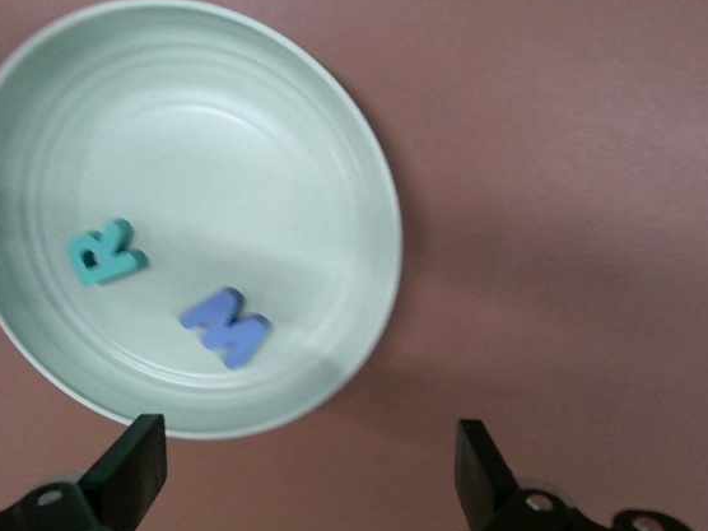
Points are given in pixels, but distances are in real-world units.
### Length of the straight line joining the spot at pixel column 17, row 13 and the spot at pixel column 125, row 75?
0.058 meters

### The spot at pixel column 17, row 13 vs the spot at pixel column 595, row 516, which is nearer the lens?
the spot at pixel column 17, row 13

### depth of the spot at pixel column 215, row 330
0.243 meters

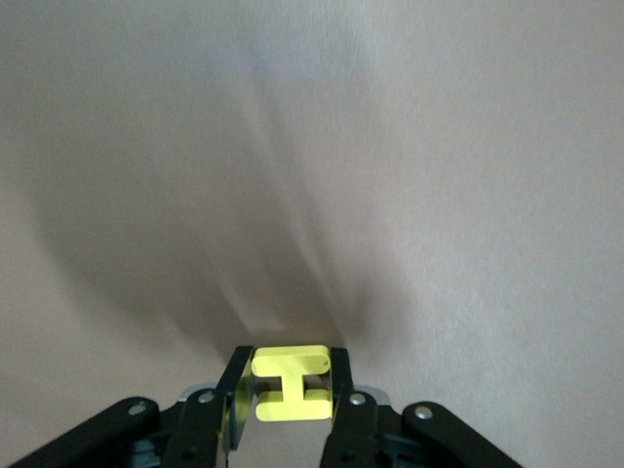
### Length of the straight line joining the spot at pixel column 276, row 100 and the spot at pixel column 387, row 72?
0.042 meters

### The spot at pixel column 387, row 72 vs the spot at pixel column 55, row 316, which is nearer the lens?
the spot at pixel column 387, row 72

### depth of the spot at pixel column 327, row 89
0.140 meters

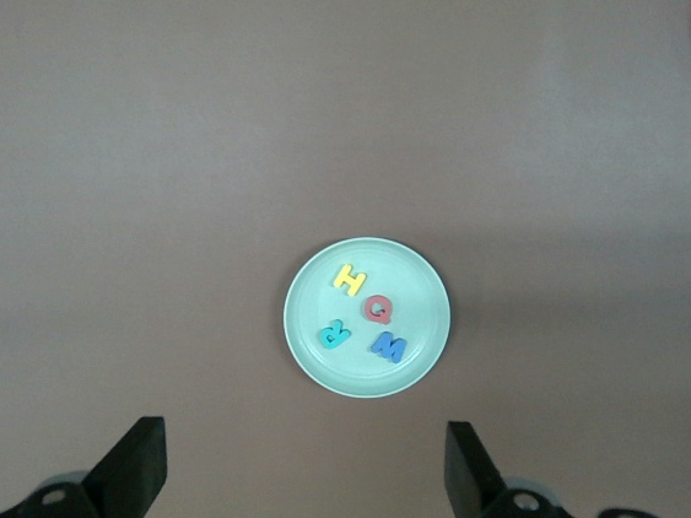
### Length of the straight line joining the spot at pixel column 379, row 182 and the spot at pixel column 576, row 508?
0.516 meters

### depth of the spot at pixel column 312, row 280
0.580 meters

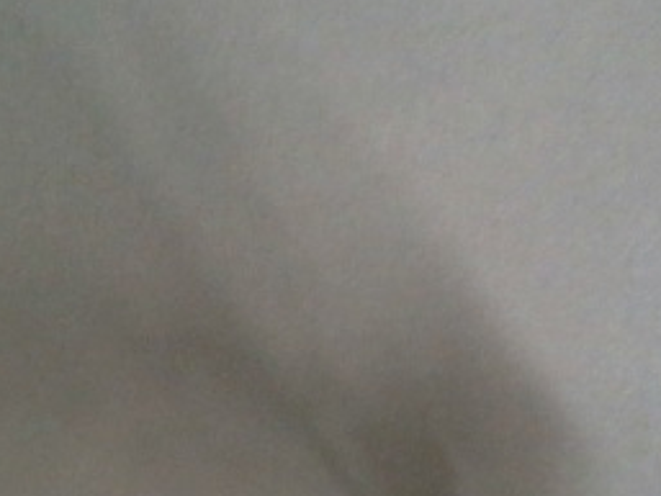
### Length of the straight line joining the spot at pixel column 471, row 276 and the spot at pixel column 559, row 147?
0.025 meters

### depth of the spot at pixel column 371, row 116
0.165 meters

